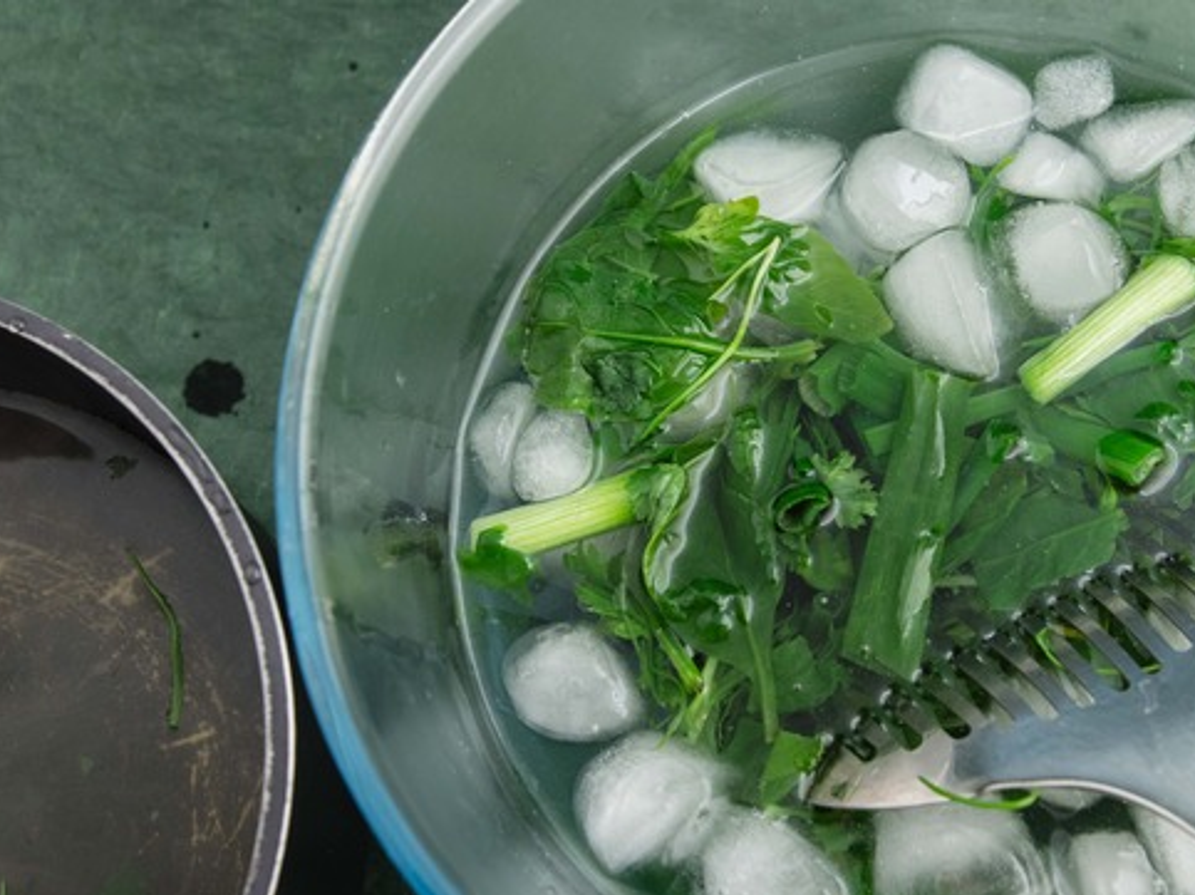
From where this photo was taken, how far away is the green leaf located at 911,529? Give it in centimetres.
The camera is 52cm from the green leaf located at 911,529.
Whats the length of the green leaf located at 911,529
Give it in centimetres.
That's around 6cm.
